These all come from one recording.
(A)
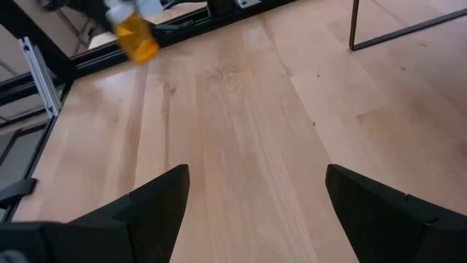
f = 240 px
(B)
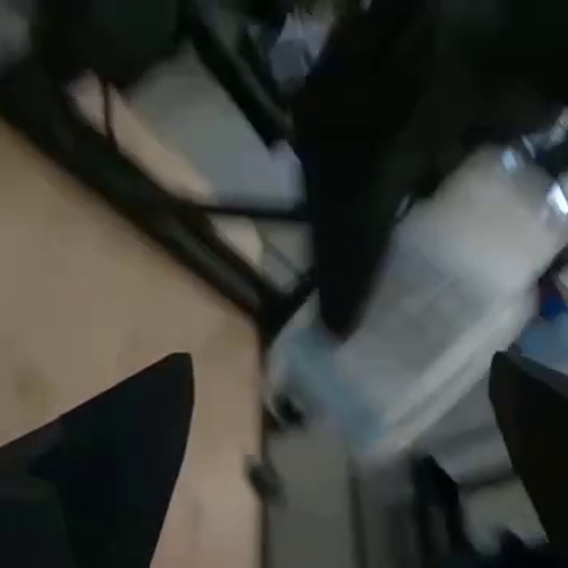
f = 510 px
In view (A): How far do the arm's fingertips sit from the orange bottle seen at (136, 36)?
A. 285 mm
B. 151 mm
A.
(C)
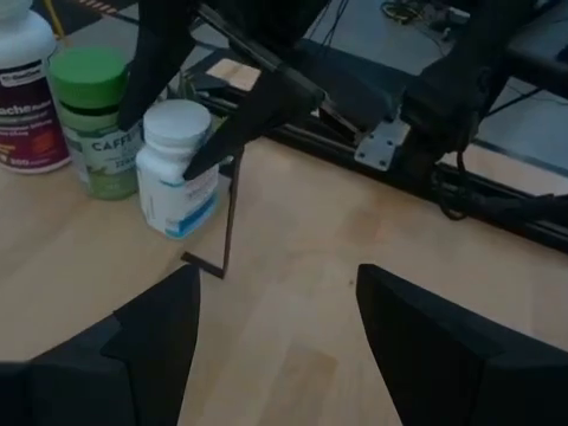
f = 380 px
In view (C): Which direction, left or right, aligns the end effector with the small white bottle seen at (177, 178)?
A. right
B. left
B.
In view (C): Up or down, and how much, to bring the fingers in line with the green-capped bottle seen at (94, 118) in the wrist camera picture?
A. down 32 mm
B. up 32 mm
B.
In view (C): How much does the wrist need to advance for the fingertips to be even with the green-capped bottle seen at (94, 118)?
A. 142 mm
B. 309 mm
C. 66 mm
A.
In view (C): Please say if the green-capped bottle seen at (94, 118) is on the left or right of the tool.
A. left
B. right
A.
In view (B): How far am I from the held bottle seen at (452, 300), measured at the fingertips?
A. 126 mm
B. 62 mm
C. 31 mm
B.
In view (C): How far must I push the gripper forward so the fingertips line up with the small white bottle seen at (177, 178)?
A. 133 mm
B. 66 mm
A.
